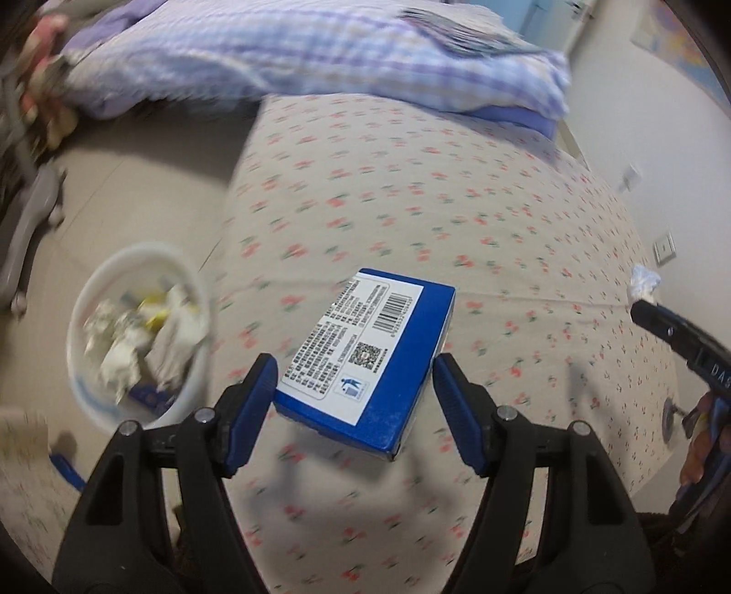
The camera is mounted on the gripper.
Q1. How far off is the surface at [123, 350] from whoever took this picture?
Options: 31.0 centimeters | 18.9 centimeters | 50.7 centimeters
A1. 18.9 centimeters

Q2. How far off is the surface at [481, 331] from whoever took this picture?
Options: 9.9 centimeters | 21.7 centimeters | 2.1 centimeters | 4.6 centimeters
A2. 21.7 centimeters

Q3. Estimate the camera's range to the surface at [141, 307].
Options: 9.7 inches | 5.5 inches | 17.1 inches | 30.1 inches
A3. 9.7 inches

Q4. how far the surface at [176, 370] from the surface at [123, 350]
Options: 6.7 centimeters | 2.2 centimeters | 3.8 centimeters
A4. 6.7 centimeters

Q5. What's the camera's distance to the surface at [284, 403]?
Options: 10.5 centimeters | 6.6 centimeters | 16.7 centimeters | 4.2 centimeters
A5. 10.5 centimeters

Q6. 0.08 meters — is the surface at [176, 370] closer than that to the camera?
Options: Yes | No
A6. No

